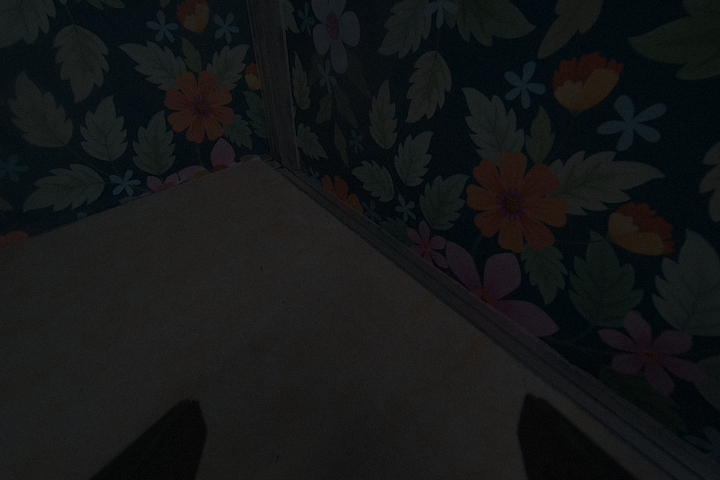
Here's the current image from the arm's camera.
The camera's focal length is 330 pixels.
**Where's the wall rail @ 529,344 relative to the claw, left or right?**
Right.

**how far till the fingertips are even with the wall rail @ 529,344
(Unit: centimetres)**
~14.7 cm.

